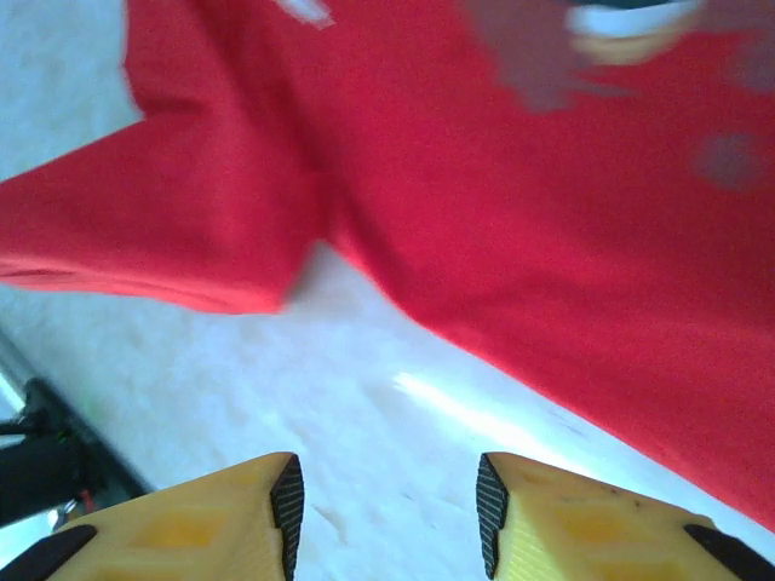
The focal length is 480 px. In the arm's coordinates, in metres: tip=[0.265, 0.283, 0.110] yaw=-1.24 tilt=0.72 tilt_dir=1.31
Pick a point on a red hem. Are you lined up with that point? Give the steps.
Red hem: at (523, 373)
Going straight down, the gripper lands at: (546, 377)
Offset right in the picture ≈ -0.008 m
Offset up in the picture ≈ 0.001 m
Picture right, in the arm's axes = (cos(yaw), sin(yaw)) = (cos(-1.24), sin(-1.24)) = (0.325, -0.946)
Picture up, in the arm's axes = (-sin(yaw), cos(yaw)) = (0.946, 0.325)
Move = offset right × picture right + offset up × picture up = -0.008 × (0.325, -0.946) + 0.001 × (0.946, 0.325) = (-0.002, 0.008) m
Target = tip + move = (0.265, 0.283) + (-0.002, 0.008) = (0.263, 0.291) m
Length of the move = √((-0.002)² + 0.008²) = 0.008 m
Lined up (within 0.02 m)? 0.008 < 0.02, so yes
